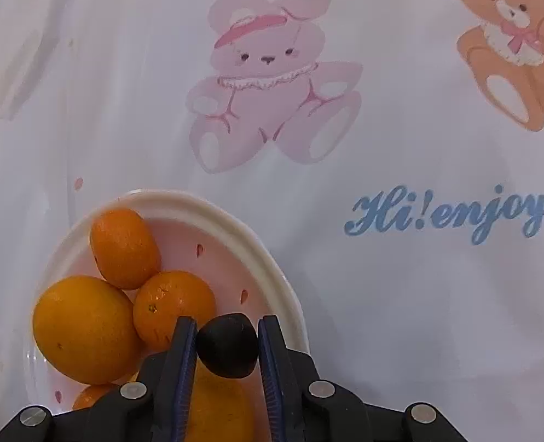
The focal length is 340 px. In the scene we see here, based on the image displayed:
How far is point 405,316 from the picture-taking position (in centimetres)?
12.9

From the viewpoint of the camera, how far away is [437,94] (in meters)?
0.145

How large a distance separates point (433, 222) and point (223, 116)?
13.1cm

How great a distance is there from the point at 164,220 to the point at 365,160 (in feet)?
0.356

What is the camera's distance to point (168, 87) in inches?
8.49

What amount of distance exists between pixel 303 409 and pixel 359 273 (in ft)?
0.249

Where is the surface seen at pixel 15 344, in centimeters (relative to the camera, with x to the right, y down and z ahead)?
(-19.9, 9.6, 19.5)

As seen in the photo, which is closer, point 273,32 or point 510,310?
point 510,310

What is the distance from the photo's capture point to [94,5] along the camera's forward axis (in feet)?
0.933

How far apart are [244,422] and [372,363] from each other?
59mm

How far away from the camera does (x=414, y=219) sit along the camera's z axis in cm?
13.7

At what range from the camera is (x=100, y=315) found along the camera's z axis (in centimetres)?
14.3

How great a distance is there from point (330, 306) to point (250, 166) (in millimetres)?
83

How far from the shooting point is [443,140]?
0.458ft

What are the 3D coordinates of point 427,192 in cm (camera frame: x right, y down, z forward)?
(6.9, -1.3, 13.7)

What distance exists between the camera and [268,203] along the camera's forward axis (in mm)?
169

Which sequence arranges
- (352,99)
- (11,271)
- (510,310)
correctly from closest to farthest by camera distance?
1. (510,310)
2. (352,99)
3. (11,271)

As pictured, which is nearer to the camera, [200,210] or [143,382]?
[143,382]

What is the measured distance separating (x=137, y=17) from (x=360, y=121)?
0.763 ft

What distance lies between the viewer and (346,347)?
135mm

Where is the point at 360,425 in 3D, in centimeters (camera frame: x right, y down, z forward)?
(2.2, 4.6, 6.6)

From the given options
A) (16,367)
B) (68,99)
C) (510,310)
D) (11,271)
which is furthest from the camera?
(68,99)

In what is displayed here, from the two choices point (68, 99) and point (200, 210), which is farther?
point (68, 99)
